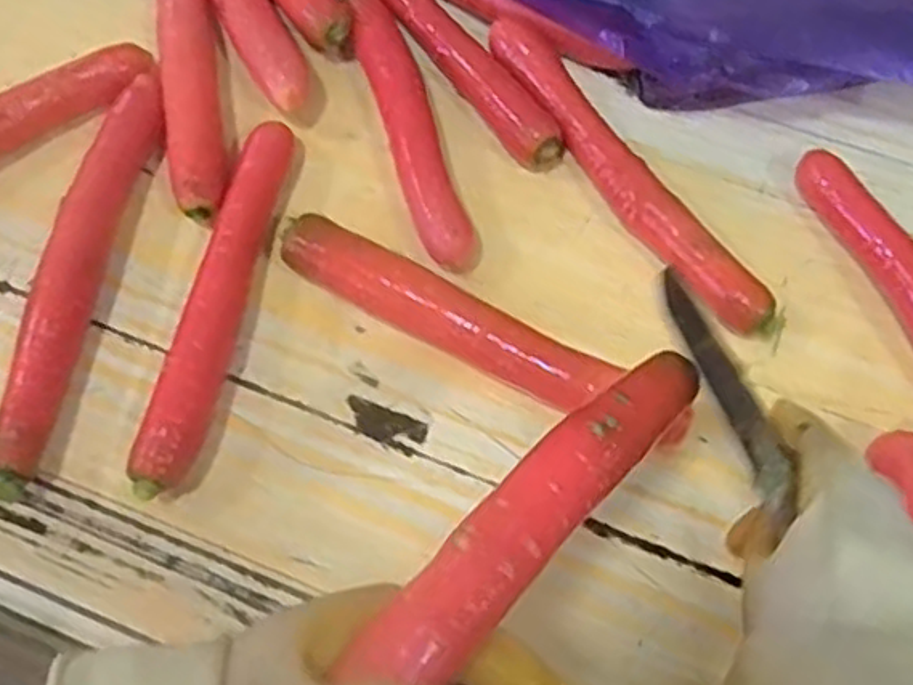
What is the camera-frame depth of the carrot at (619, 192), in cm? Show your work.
Edges: (491, 24), (763, 333)
Physical size across the line of sight ≈ 26.2 cm
Apparent size = √((763 − 491)² + (333 − 24)²) = 412 px
Focal length ≈ 900 px
Distance = focal length × physical size ÷ apparent size = 900 × 26.2 ÷ 412 = 57.2 cm
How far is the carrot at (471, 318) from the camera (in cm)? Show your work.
Edges: (281, 232), (598, 396)
Physical size across the line of sight ≈ 20.7 cm
Apparent size = √((598 − 281)² + (396 − 232)²) = 357 px
Distance = focal length × physical size ÷ apparent size = 900 × 20.7 ÷ 357 = 52.2 cm
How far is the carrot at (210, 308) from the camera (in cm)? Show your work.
Edges: (283, 125), (149, 498)
Physical size across the line of sight ≈ 23.8 cm
Apparent size = √((283 − 149)² + (498 − 125)²) = 396 px
Distance = focal length × physical size ÷ apparent size = 900 × 23.8 ÷ 396 = 54.1 cm
